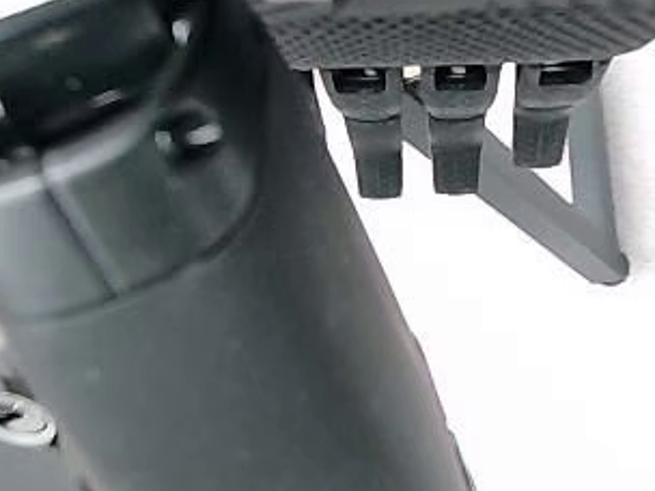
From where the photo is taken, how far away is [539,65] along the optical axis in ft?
0.436

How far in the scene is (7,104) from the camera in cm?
5.3

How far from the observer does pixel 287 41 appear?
96 mm

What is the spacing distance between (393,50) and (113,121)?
0.195ft

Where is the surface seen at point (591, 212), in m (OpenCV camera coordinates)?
(0.218, -0.029, 0.526)

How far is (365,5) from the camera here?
7.1 cm

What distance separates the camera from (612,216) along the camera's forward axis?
524mm

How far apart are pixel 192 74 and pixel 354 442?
36mm

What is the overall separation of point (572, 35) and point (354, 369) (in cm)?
6.1

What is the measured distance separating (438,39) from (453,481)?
0.062 meters

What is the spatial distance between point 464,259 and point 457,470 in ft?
1.871

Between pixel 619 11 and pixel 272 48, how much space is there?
0.160ft

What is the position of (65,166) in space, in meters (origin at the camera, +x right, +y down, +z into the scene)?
(-0.019, -0.006, 0.049)

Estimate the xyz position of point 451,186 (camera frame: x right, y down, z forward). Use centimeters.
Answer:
(3.6, -1.8, 18.9)

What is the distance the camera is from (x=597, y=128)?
571 millimetres

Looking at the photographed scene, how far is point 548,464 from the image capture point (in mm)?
500

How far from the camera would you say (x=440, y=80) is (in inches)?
5.70

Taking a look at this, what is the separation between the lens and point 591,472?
18.68 inches
